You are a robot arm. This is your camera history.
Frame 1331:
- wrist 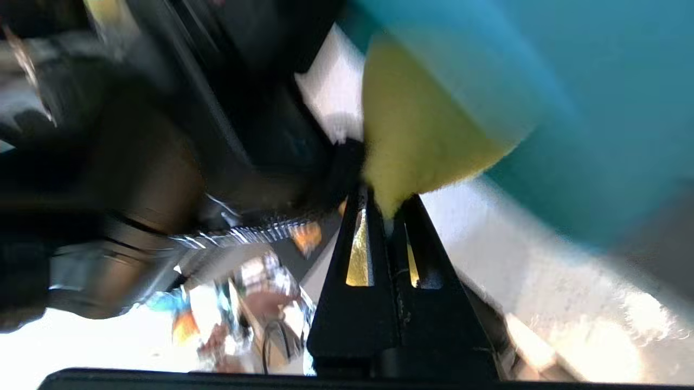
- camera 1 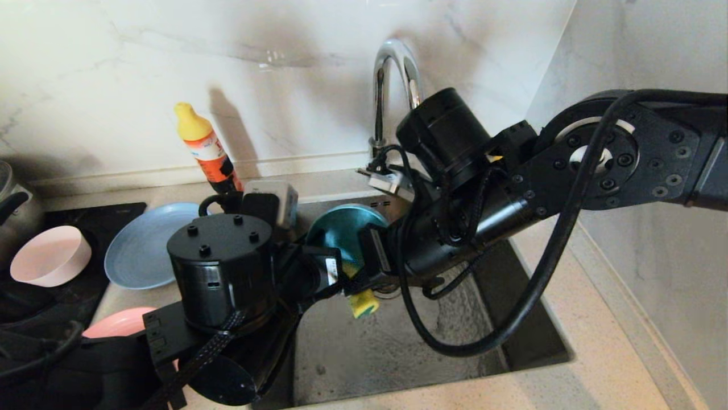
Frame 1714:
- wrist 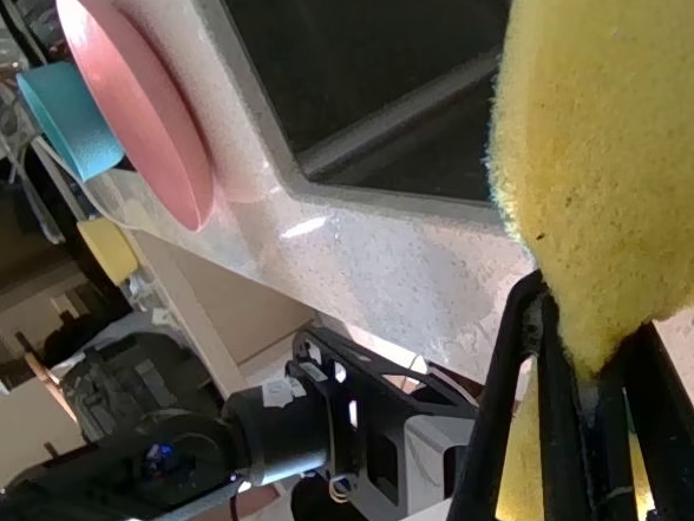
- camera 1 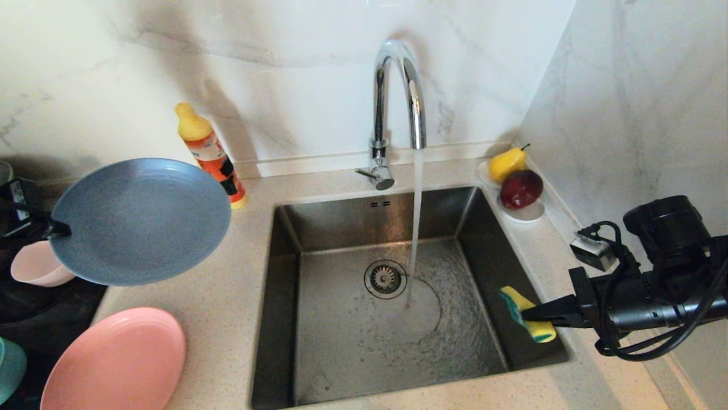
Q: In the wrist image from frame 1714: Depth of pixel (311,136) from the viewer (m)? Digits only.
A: 0.541
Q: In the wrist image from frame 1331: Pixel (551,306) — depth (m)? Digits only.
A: 0.288
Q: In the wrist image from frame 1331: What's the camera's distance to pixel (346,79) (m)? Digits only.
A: 0.397
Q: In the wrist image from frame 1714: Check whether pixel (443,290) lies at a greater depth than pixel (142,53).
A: No.
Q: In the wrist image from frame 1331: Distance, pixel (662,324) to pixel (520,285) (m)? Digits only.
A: 0.095
